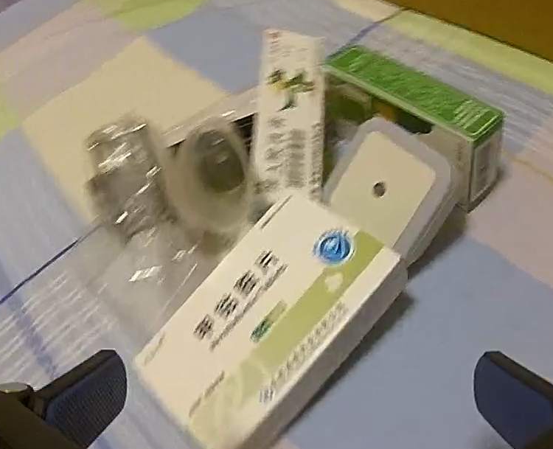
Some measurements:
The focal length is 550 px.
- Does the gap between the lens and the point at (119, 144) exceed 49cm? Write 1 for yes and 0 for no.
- 0
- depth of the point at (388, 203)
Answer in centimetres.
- 27.1cm
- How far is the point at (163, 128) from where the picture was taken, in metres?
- 0.405m
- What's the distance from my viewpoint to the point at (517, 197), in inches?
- 11.9in
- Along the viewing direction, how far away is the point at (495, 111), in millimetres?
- 274mm
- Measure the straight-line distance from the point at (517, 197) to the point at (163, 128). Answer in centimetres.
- 25.5cm
